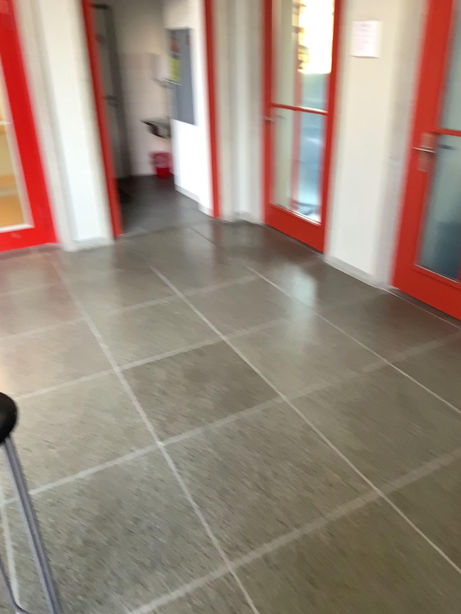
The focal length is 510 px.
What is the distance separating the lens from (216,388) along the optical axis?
269 centimetres

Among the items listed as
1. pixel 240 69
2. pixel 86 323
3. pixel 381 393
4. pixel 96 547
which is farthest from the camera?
pixel 240 69

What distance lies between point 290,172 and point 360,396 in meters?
2.76

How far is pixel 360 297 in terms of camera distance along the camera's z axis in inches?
142

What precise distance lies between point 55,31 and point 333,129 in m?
2.23

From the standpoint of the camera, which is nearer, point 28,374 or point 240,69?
point 28,374

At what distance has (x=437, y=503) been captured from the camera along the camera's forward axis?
6.56ft

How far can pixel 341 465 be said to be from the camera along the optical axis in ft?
7.18

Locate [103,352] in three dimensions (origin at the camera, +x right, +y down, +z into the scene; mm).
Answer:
(-758, 280, 3033)

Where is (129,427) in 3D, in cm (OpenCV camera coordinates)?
(-48, 58, 244)

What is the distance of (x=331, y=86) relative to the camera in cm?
381

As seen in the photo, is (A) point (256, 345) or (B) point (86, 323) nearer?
(A) point (256, 345)

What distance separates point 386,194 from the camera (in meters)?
3.44

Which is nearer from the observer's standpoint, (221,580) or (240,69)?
(221,580)

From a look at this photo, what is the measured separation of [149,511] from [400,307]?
2.21 meters

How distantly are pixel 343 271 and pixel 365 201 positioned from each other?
0.58 m

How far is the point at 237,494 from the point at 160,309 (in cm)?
169

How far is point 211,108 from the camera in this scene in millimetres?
4793

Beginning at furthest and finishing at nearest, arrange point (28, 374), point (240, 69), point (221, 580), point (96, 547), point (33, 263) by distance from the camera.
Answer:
point (240, 69)
point (33, 263)
point (28, 374)
point (96, 547)
point (221, 580)

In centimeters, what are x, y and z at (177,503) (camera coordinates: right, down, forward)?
(-21, 79, 203)

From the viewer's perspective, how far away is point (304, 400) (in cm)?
259

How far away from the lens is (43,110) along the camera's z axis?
4.12m

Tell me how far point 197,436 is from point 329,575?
2.83 feet
